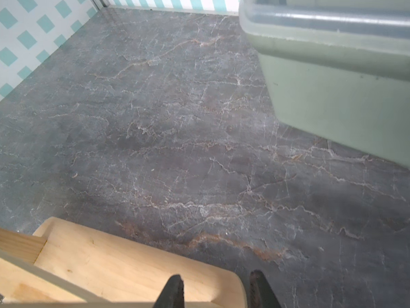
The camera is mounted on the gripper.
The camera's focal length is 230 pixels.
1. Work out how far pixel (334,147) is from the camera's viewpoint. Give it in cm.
20.6
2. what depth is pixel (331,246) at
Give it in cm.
16.6
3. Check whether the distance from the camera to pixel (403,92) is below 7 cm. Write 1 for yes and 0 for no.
0
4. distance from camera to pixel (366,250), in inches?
6.2
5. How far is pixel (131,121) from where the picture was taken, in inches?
13.0
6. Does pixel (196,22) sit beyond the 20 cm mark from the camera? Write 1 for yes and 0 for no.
1
